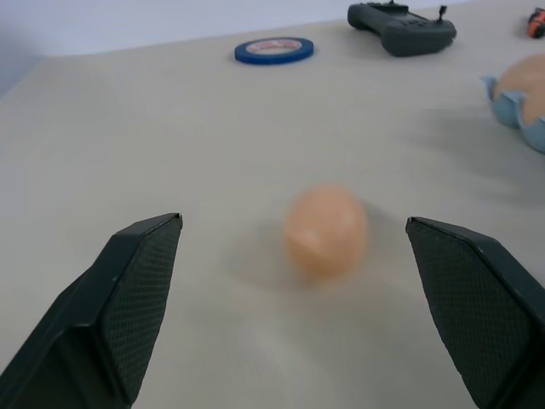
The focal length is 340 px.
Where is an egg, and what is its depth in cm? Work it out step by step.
Position in the image: (325, 231)
Edges: (283, 239), (367, 225)
Size in pixels = sqrt((367 - 283)^2 + (239 - 225)^2) = 85 px
True size: about 4.0 cm
Depth = focal length * true size / size in pixels = 340 * 4.0 / 85 = 16.0 cm
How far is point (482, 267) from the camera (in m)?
0.068
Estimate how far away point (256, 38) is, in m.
0.595
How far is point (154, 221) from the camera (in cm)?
8.9
